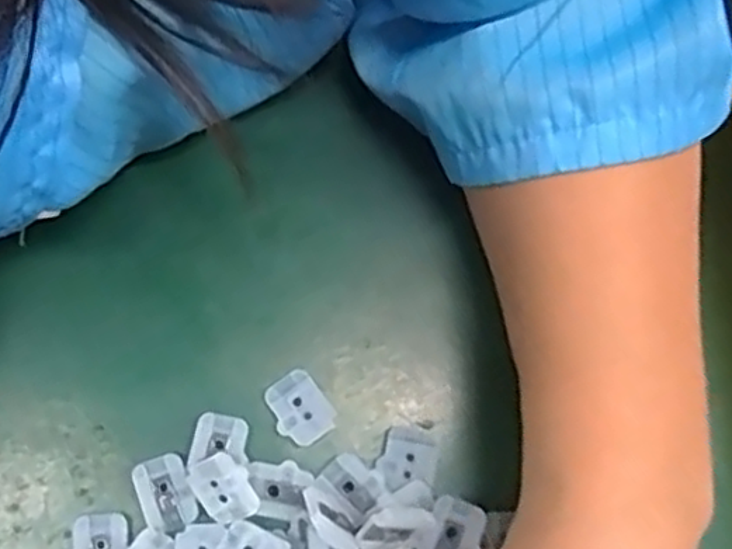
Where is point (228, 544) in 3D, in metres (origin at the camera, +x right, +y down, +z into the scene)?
(-0.040, 0.079, 0.247)

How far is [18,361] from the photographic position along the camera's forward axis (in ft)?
0.85

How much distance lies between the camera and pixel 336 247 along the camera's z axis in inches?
10.85

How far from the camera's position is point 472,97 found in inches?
9.31

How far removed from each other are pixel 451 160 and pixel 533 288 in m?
0.05

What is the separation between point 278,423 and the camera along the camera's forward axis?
260mm

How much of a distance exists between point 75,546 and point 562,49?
19.6cm

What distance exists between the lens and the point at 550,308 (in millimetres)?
221

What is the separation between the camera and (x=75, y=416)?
0.26 meters

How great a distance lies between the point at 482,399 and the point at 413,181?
74mm

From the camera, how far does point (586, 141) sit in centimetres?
22.4

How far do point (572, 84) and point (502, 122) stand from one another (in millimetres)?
20

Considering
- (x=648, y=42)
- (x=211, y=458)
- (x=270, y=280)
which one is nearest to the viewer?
(x=648, y=42)

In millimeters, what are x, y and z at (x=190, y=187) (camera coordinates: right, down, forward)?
(-56, -28, 272)

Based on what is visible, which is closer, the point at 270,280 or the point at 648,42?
the point at 648,42

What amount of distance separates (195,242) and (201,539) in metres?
0.09

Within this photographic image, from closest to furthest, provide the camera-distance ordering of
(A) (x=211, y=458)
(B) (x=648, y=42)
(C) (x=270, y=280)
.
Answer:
(B) (x=648, y=42)
(A) (x=211, y=458)
(C) (x=270, y=280)

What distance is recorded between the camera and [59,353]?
263mm

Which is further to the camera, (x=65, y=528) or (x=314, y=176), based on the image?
(x=314, y=176)

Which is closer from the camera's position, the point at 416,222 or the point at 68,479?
the point at 68,479

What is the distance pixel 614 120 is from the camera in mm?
224

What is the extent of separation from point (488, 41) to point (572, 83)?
0.086ft

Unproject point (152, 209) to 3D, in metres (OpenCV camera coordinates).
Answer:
(-0.069, -0.021, 0.271)
